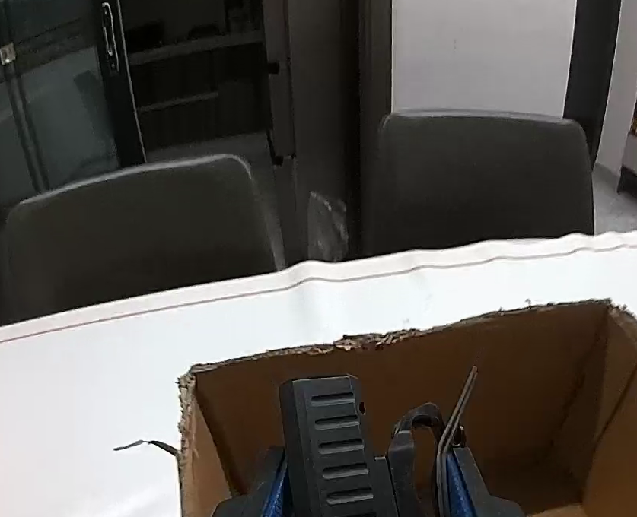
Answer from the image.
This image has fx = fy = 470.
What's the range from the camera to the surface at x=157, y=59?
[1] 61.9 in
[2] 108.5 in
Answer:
2
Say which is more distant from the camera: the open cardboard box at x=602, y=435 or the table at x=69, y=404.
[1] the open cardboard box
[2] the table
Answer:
2
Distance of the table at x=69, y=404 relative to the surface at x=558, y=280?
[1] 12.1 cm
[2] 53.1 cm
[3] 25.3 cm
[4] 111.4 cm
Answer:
2
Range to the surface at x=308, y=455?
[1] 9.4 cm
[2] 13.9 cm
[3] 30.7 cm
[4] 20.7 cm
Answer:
1
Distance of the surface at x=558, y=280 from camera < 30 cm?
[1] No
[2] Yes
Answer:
1
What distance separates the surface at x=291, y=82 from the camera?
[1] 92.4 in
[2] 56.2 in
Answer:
2
